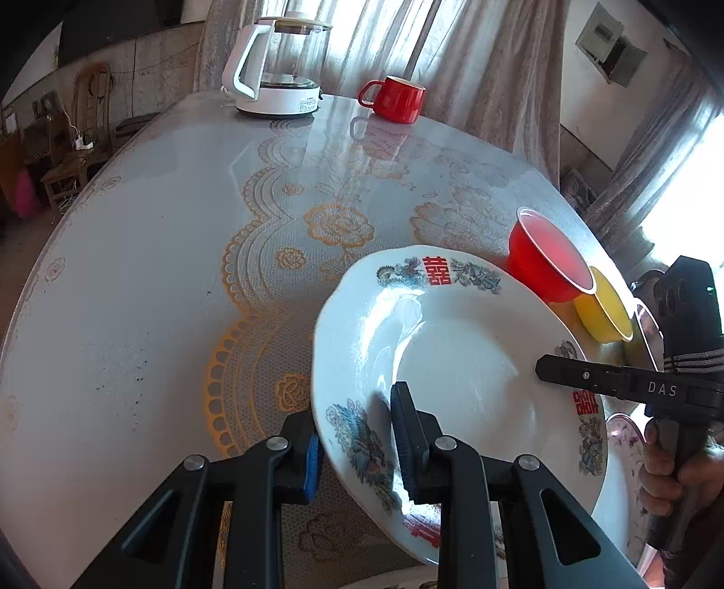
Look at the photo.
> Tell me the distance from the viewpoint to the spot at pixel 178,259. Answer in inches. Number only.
6.4
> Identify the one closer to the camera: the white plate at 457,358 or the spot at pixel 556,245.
white plate at 457,358
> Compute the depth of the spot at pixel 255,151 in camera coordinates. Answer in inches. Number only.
10.2
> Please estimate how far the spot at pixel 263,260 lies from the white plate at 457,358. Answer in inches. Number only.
5.7
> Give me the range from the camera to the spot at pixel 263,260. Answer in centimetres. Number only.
18.1
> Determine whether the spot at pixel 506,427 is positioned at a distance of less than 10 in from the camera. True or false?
True.
